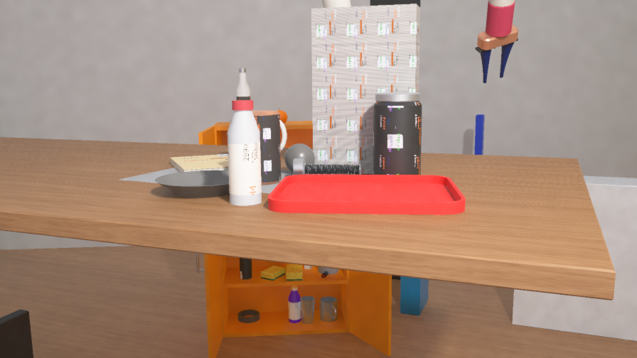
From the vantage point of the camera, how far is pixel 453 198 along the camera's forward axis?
84.7 centimetres

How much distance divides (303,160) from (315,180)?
5.1 cm

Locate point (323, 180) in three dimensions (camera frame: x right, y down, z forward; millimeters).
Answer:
(9, 3, 987)

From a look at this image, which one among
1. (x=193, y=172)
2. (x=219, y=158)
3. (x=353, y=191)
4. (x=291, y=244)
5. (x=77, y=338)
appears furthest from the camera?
(x=77, y=338)

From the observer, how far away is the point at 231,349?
2.404 m

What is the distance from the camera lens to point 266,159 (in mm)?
974

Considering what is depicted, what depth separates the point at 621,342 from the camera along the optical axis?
8.000 feet

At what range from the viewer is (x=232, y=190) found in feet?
2.732

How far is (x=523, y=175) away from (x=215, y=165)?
1.885 feet

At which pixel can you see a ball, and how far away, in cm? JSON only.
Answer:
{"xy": [298, 153], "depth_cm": 106.4}

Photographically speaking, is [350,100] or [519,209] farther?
[350,100]

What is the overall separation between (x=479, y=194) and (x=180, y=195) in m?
0.456

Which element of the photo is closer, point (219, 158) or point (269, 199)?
point (269, 199)

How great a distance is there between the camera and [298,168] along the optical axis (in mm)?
1011

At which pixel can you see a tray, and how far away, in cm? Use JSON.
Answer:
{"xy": [367, 192], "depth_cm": 89.5}

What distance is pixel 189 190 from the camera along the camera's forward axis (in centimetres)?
86.6

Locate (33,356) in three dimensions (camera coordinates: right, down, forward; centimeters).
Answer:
(-115.2, 71.8, 236.5)

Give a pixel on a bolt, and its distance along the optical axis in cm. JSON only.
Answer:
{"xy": [312, 169], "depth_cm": 101.8}

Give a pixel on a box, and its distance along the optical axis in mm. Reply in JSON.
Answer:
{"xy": [357, 72], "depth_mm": 1054}

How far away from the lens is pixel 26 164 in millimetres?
1257

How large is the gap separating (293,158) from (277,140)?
8.7 centimetres
